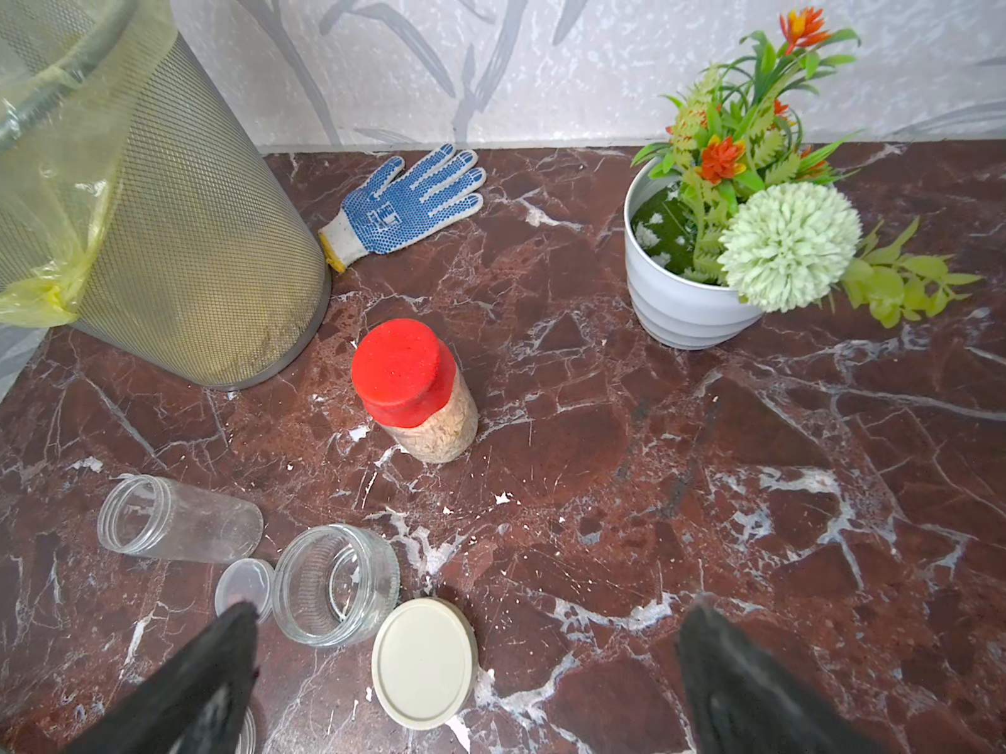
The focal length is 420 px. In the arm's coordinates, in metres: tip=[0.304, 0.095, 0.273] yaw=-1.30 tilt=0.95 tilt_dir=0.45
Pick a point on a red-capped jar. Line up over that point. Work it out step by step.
Red-capped jar: at (417, 391)
Where the gripper would land: (551, 614)
Error right in the picture ~ -0.069 m
Error up in the picture ~ 0.121 m
Picture right, in the arm's axes = (cos(yaw), sin(yaw)) = (cos(-1.30), sin(-1.30)) = (0.267, -0.964)
Picture up, in the arm's axes = (-sin(yaw), cos(yaw)) = (0.964, 0.267)
Move = error right * picture right + error up * picture up = -0.069 * (0.267, -0.964) + 0.121 * (0.964, 0.267) = (0.098, 0.099) m
Target = tip + move = (0.304, 0.095) + (0.098, 0.099) = (0.402, 0.194) m
Length of the move = sqrt(0.098**2 + 0.099**2) = 0.139 m
Lined up before moving (within 0.02 m)? 0.139 >= 0.02, so no
